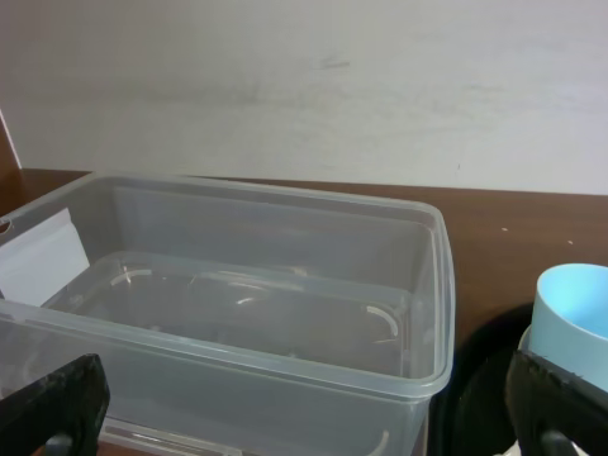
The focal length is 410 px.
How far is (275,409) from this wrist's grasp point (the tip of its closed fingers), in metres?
0.140

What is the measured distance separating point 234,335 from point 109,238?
0.165 meters

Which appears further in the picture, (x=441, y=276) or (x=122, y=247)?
(x=122, y=247)

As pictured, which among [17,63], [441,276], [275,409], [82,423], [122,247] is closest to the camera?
[82,423]

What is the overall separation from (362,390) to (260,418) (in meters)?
0.084

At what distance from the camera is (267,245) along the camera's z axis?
381mm

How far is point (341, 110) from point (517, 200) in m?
0.279

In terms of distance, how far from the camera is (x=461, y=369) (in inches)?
11.91

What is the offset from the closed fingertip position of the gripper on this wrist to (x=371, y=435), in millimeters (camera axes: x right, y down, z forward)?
(34, 73, 115)

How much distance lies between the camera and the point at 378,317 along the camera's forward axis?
1.178ft

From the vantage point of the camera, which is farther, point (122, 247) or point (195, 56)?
point (195, 56)

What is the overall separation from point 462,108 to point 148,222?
42.8 centimetres

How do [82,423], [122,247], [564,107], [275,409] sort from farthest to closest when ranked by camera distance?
1. [564,107]
2. [122,247]
3. [275,409]
4. [82,423]

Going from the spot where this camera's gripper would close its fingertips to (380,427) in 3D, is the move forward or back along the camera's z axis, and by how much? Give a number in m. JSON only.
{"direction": "forward", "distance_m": 0.106}

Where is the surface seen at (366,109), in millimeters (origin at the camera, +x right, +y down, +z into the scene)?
(87, -165, 572)

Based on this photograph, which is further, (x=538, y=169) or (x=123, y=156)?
(x=123, y=156)

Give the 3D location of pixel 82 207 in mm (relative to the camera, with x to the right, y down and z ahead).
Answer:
(-197, -19, 367)

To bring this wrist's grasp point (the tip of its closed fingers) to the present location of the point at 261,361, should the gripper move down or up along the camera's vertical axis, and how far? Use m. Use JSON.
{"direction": "down", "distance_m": 0.027}

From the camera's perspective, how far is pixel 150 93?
598mm

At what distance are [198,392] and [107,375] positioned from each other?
5.7 centimetres

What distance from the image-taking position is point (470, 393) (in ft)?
0.946

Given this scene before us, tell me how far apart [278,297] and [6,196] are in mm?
469

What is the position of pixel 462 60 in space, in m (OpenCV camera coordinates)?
(0.206, -0.217, 0.527)

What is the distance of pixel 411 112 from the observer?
0.566 meters

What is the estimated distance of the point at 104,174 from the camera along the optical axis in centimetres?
38.4

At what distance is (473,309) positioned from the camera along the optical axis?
0.375 metres

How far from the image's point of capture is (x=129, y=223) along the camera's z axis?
40.8 cm
